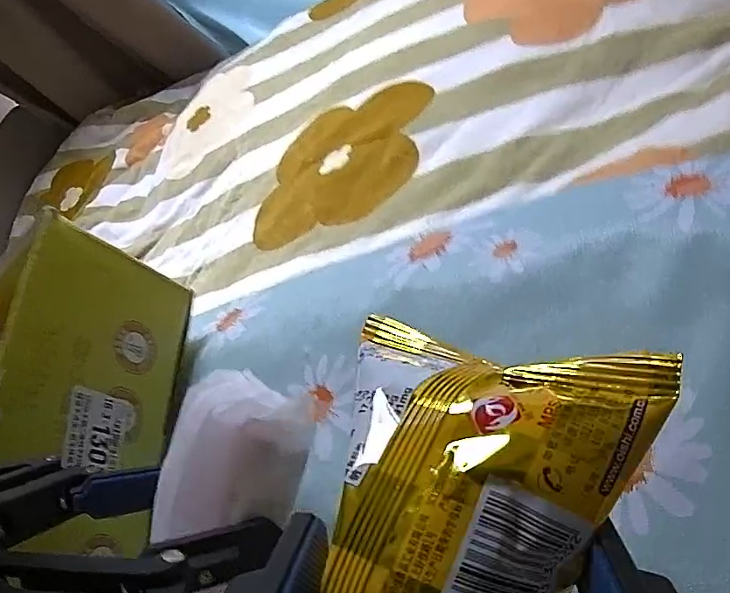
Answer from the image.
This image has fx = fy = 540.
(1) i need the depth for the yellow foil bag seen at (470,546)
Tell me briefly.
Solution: Roughly 0.084m.
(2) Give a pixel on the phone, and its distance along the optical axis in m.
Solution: I can't find the phone in this picture.
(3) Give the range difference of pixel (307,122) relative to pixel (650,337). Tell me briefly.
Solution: Close to 0.590m.
